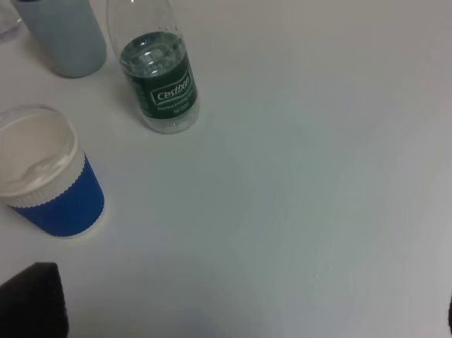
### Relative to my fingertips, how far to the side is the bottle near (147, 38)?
72 mm left

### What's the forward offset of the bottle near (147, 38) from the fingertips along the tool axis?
281 mm

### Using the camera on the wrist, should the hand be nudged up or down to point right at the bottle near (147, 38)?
up

